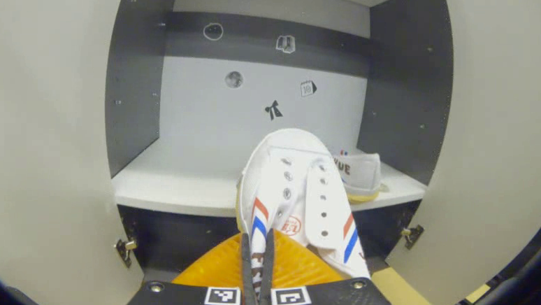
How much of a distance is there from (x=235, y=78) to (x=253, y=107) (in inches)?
3.83

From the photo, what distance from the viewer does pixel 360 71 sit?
60.2cm

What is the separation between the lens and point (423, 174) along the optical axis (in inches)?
16.52

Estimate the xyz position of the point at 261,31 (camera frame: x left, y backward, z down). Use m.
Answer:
(0.019, -0.494, -0.348)

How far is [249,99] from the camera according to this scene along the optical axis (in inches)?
22.12

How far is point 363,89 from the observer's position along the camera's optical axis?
61.9 cm

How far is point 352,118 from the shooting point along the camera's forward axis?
0.66m

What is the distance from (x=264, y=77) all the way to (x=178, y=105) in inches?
9.42

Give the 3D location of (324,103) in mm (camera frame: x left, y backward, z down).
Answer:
(-158, -614, -156)

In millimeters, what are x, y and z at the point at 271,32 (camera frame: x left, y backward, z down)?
(-9, -500, -349)

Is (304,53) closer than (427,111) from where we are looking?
No

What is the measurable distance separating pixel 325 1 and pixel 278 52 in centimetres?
24.1

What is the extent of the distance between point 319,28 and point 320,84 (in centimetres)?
18.6

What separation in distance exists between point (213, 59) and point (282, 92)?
0.21 m

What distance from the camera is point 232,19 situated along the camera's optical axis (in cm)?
46.3

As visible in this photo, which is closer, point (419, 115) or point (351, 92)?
point (419, 115)

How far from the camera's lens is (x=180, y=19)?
17.02 inches

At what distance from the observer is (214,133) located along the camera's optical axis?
22.70 inches

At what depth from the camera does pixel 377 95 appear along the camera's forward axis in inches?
21.98

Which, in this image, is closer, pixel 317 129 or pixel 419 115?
pixel 419 115

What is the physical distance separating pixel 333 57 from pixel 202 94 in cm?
38.4
